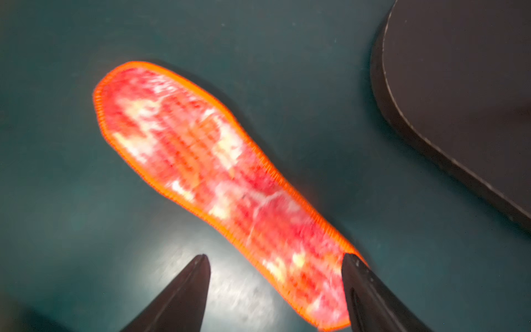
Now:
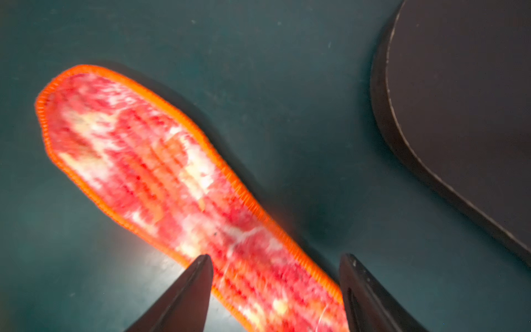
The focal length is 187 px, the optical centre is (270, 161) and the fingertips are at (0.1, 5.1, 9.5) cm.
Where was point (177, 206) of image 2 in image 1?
[211, 175]
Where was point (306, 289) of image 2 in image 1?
[321, 244]
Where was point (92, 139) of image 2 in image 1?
[140, 121]
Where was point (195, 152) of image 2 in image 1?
[227, 129]
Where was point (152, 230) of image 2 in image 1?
[189, 196]
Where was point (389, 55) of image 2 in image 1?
[384, 44]
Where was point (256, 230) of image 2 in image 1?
[277, 194]
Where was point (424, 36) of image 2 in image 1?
[412, 29]
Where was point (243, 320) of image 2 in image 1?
[267, 273]
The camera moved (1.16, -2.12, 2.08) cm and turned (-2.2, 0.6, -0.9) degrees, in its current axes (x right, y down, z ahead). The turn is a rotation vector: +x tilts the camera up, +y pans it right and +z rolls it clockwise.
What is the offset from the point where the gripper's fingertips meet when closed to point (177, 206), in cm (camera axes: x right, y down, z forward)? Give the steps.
Same point in image 1: (211, 175)
Lens distortion: small
Without the rotation = (211, 175) rotated by (2.2, -0.6, 0.9) degrees = (209, 167)
Disparity in y = 167 - 206 = -39 px
Pixels from centre = 167 - 161 = 6 px
Depth = (focal length · move down - pixels from centre · move ahead) / disparity = (187 · (-2.12) - 6 · 2.08) / (-39) = (-396.44 - 12.48) / (-39) = -408.92 / (-39) = 10.5 cm
Right of the camera ≈ -5.3 cm
Down from the camera ≈ 2.3 cm
Offset = (right, down, depth) - fingertips = (-5.3, 2.3, 10.5) - (0.1, 5.1, 9.5) = (-5.4, -2.8, 1.0) cm
Between the fingers? no
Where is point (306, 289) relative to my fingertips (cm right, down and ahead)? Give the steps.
Same point in image 1: (321, 244)
Lens distortion: small
Without the rotation = (321, 244) rotated by (2.2, -0.6, 0.9) degrees = (317, 236)
Disparity in y = 236 - 289 = -53 px
Pixels from centre = 236 - 161 = 75 px
Depth = (focal length · move down - pixels from centre · move ahead) / disparity = (187 · (-2.12) - 75 · 2.08) / (-53) = (-396.44 - 156) / (-53) = -552.44 / (-53) = 10.4 cm
Right of the camera ≈ 2.0 cm
Down from the camera ≈ 6.6 cm
Offset = (right, down, depth) - fingertips = (2.0, 6.6, 10.4) - (0.1, 5.1, 9.5) = (1.9, 1.5, 0.9) cm
Between the fingers? maybe
